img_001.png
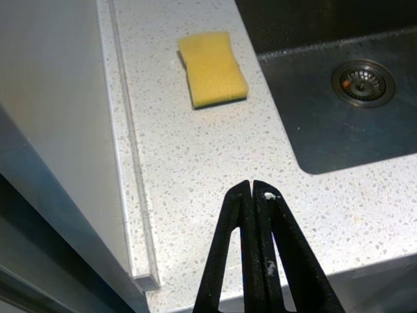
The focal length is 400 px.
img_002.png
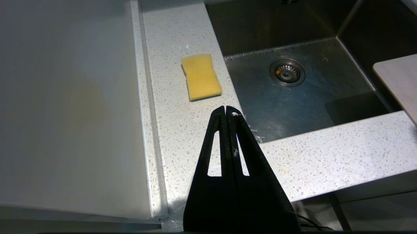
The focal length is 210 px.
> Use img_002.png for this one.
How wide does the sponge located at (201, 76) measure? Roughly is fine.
2in.
